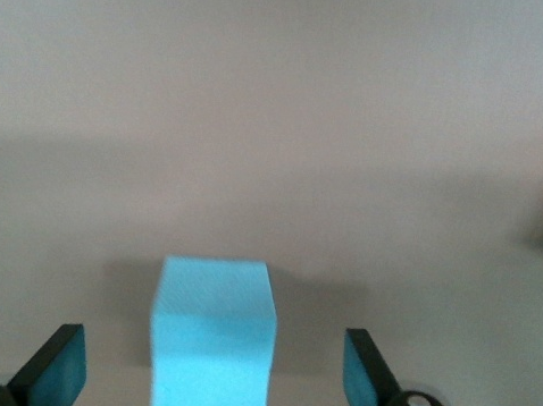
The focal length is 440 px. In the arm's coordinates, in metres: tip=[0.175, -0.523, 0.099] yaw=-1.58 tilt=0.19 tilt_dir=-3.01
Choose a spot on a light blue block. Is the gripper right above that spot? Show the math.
Light blue block: pixel (214, 337)
Spot straight below the gripper: (220, 239)
Error right in the image ≈ -0.003 m
Error up in the image ≈ -0.020 m
Image right, in the arm's axes = (cos(yaw), sin(yaw)) = (cos(-1.58), sin(-1.58)) = (-0.009, -1.000)
Image up, in the arm's axes = (-sin(yaw), cos(yaw)) = (1.000, -0.009)
Move = error right · image right + error up · image up = -0.003 · (-0.009, -1.000) + (-0.020) · (1.000, -0.009) = (-0.020, 0.003) m
New position = tip + move = (0.175, -0.523) + (-0.020, 0.003) = (0.155, -0.520) m
Distance to move = √((-0.020)² + 0.003²) = 0.02022 m
Lined up (within 0.02 m)? 0.02022 ≥ 0.02, so no
